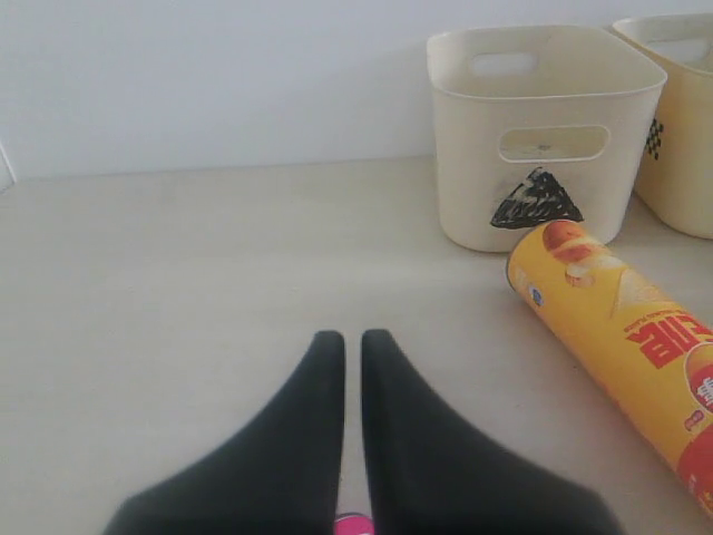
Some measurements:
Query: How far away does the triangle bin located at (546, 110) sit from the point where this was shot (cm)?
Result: 39.7 cm
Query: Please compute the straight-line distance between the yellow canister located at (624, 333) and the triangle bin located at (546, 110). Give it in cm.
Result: 17.1 cm
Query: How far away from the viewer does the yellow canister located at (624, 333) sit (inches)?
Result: 12.1 in
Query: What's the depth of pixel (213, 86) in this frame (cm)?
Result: 63.8 cm
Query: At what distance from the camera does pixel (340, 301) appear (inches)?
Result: 17.7 in
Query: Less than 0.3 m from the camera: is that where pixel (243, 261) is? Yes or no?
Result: no
